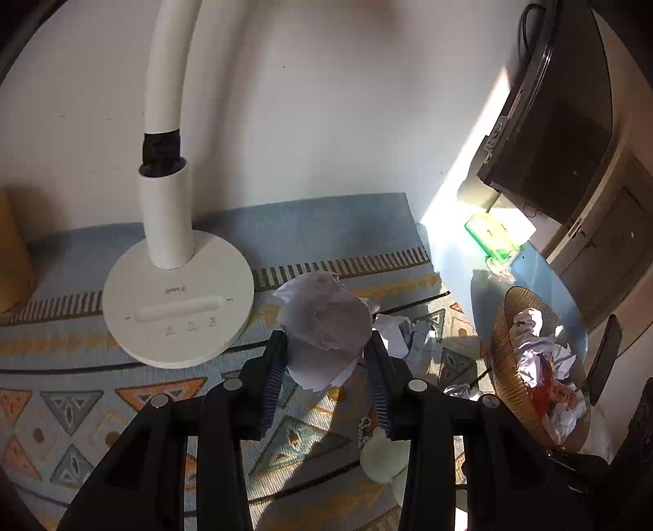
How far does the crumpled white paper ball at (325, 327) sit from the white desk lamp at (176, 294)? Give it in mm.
166 mm

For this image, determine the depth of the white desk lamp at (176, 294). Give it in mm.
197 mm

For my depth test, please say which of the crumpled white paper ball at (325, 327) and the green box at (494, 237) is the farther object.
the green box

